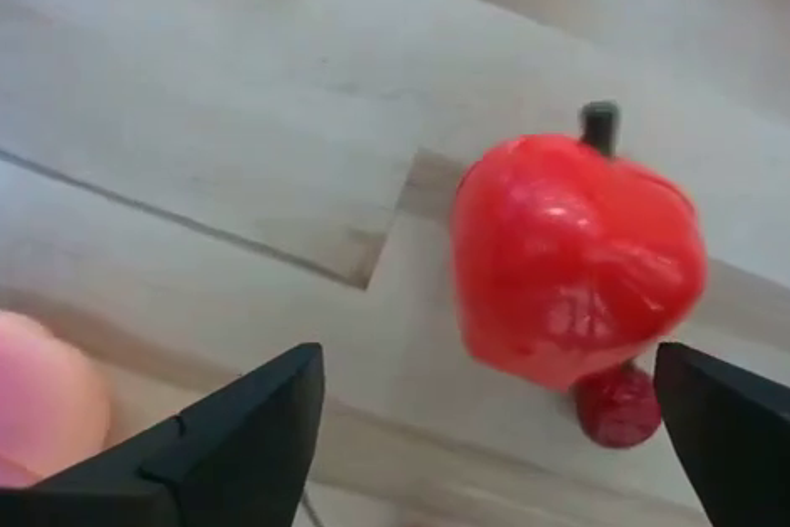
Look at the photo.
**Should the red fruit at 618,408 go down or up in the frame in order to reach the dark stem at 599,114?**
Up

**Which way do we move the dark stem at 599,114 to line it up with the gripper, right or left in the photo?**
Left

**To narrow the gripper's gap from the red fruit at 618,408, is a move to the left or to the right needed?**
Right

**Would the fingertips overshoot the level of the red fruit at 618,408 were the gripper moved 1 centimeter forward along its axis? Reply YES or NO.**
NO

